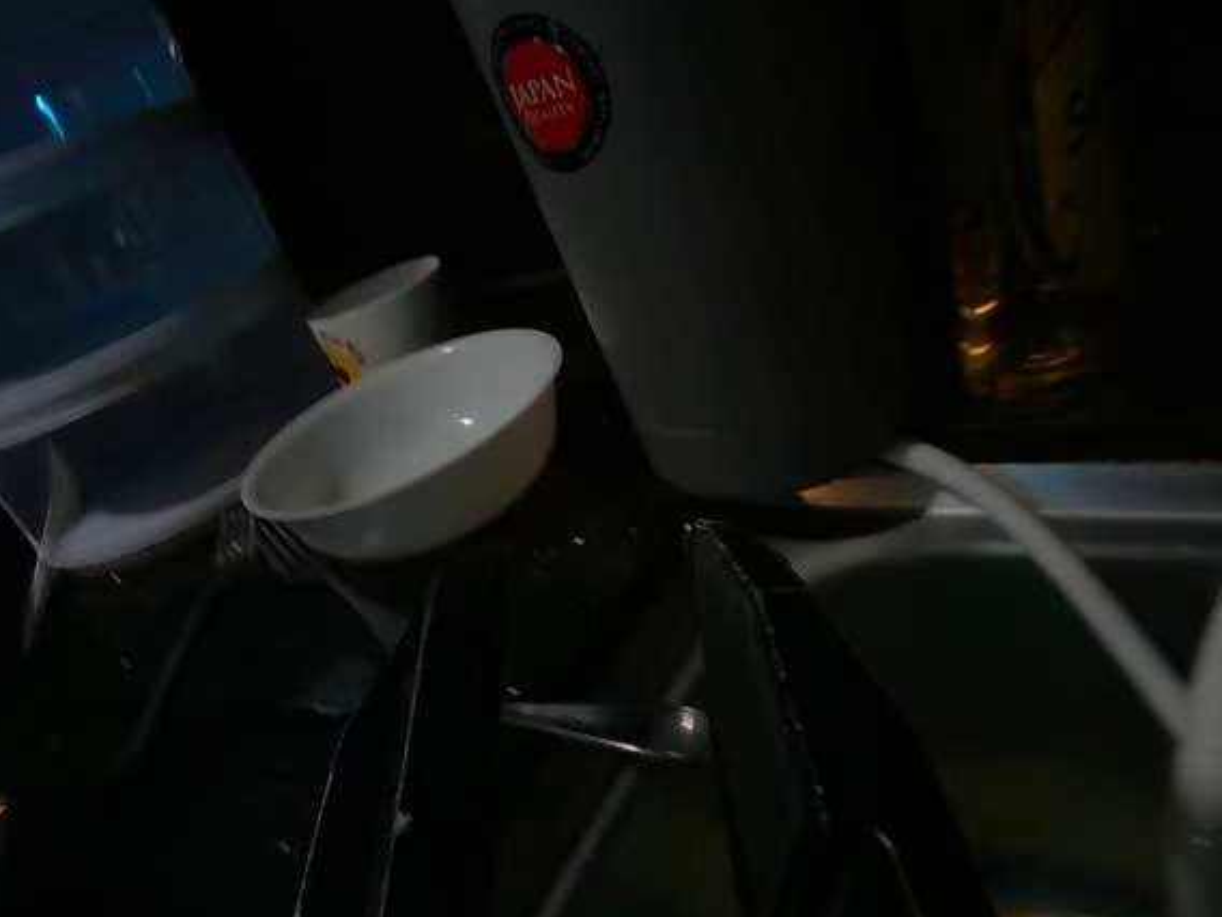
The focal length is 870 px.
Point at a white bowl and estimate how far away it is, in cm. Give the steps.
Pixel: (388, 500)
Endpoints: (280, 522), (551, 386)
Span in the image = √((551 - 280)² + (522 - 386)²) = 303 px
Physical span ≈ 12.4 cm
Depth = focal length · physical span / span in the image = 870 · 12.4 / 303 = 35.6 cm
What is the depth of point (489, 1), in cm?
26.8
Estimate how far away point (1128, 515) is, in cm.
27.6
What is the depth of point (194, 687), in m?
0.34
